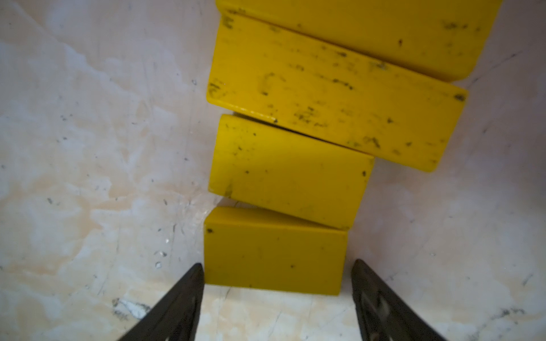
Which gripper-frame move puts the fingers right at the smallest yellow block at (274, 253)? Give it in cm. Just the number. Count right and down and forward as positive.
[0.0, -2.1, -0.5]

